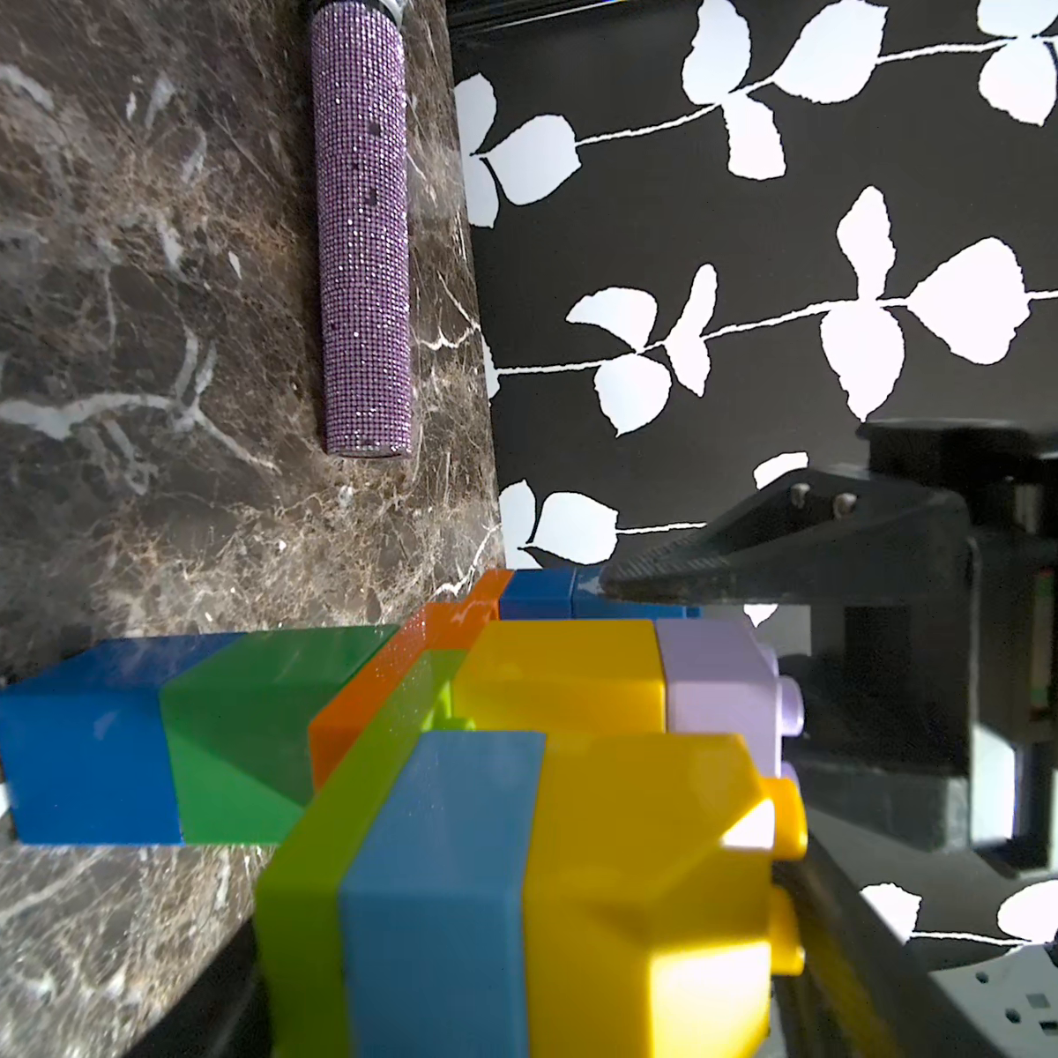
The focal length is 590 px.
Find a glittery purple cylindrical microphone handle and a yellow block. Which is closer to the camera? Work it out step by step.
Glittery purple cylindrical microphone handle: at (357, 71), depth ≈ 25.5 cm
Yellow block: at (556, 677), depth ≈ 10.4 cm
Depths: 10.4 < 25.5
Answer: yellow block
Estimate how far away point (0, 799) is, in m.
0.124
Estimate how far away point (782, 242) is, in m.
0.587
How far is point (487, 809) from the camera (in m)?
0.071
